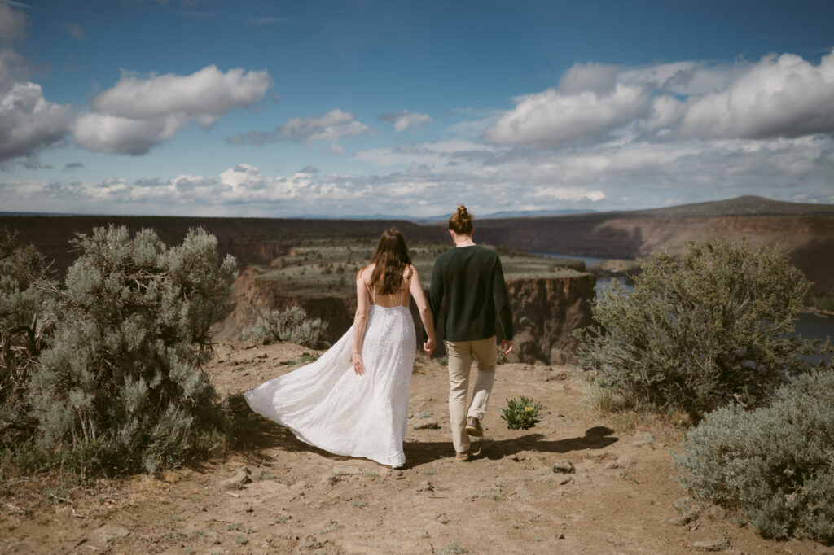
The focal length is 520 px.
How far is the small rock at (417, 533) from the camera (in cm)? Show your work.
Edges: (400, 528), (428, 532)
Physical size ≈ 18.6 cm
Apparent size = √((428 − 400)² + (532 − 528)²) = 28 px
Depth = focal length × physical size ÷ apparent size = 520 × 18.6 ÷ 28 = 345.4 cm
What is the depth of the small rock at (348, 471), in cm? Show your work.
Edges: (332, 471), (360, 470)
Physical size ≈ 23.3 cm
Apparent size = √((360 − 332)² + (471 − 470)²) = 28 px
Depth = focal length × physical size ÷ apparent size = 520 × 23.3 ÷ 28 = 432.7 cm
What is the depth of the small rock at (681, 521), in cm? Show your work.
Edges: (668, 523), (691, 518)
Physical size ≈ 15.6 cm
Apparent size = √((691 − 668)² + (523 − 518)²) = 24 px
Depth = focal length × physical size ÷ apparent size = 520 × 15.6 ÷ 24 = 338.0 cm
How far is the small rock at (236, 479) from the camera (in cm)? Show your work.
Edges: (225, 487), (249, 469)
Physical size ≈ 24.0 cm
Apparent size = √((249 − 225)² + (487 − 469)²) = 30 px
Depth = focal length × physical size ÷ apparent size = 520 × 24.0 ÷ 30 = 416.0 cm
